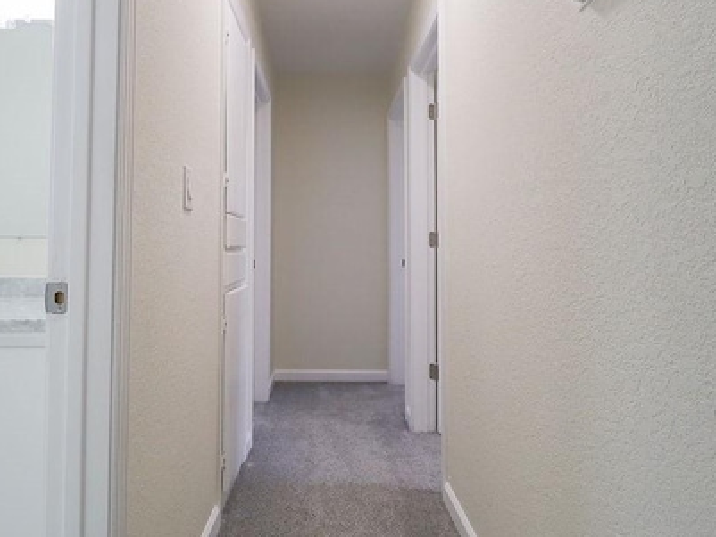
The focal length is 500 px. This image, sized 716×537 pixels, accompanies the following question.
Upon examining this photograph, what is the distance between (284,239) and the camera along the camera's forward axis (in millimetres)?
3915

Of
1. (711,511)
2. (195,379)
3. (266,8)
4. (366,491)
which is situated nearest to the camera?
(711,511)

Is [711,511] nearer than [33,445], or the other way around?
[711,511]

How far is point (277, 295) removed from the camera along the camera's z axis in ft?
12.9

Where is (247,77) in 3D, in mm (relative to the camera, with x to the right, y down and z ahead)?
(-548, -941, 2399)

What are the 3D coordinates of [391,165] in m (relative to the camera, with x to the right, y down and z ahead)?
(0.25, -0.80, 3.83)

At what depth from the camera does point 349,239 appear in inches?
156

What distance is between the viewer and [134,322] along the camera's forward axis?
1.02 metres

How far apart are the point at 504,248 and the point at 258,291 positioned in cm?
244

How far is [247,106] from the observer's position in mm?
2383

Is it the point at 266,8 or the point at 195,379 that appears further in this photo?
the point at 266,8

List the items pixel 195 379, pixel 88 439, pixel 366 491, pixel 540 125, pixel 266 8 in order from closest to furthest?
pixel 88 439
pixel 540 125
pixel 195 379
pixel 366 491
pixel 266 8

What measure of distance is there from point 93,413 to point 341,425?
218cm

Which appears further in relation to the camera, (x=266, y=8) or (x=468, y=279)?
(x=266, y=8)

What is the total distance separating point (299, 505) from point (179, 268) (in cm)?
116

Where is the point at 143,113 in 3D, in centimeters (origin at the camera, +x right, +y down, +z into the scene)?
(-46, -34, 104)

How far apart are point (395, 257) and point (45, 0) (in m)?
2.70

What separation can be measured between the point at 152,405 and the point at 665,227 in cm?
106

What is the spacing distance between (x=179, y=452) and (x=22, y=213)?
1097 mm

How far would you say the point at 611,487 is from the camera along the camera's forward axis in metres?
0.90

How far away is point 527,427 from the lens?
4.10 feet

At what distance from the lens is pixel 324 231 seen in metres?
3.94

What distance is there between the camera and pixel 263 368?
3.45 m
